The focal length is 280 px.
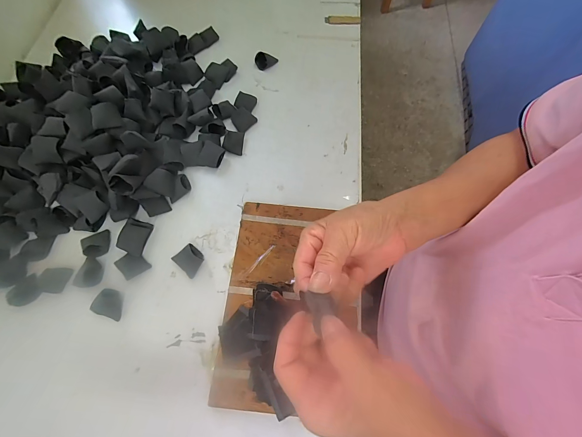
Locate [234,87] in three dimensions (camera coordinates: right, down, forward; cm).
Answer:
(-10.9, -25.0, 52.8)

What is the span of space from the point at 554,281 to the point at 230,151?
0.428m

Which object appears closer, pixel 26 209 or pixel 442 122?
pixel 26 209

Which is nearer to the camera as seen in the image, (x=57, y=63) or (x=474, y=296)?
(x=474, y=296)

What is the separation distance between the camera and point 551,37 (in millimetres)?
924

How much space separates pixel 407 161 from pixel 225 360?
1.290 metres

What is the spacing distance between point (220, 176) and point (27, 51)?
2.132 ft

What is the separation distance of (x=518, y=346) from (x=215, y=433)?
0.335 metres

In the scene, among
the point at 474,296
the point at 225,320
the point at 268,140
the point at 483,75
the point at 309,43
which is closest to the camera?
the point at 474,296

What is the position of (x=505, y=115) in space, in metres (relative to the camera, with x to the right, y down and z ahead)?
(0.873, -0.418, 1.120)

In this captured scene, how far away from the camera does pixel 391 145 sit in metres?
1.398

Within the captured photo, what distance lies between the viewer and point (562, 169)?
0.195 m

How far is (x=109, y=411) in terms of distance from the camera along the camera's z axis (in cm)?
34.1

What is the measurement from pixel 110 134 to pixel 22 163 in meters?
0.135

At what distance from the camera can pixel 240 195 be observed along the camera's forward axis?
45.0 centimetres

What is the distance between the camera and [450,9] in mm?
1672

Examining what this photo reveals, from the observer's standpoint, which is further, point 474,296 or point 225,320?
point 225,320

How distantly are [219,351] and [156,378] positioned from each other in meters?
0.089

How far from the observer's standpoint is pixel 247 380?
0.341 metres

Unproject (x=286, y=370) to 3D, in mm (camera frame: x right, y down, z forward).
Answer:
(-3, 103, 187)

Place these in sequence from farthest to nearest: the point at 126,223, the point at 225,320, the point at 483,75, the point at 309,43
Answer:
the point at 483,75
the point at 309,43
the point at 126,223
the point at 225,320

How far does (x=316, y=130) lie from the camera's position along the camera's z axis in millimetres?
499

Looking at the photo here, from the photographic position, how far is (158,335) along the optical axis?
374 mm
